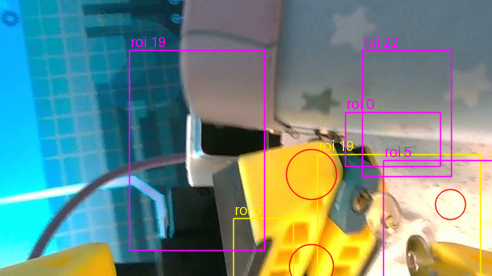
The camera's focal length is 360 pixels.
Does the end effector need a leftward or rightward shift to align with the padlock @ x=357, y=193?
right
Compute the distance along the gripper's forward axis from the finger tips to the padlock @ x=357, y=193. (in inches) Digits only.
1.0
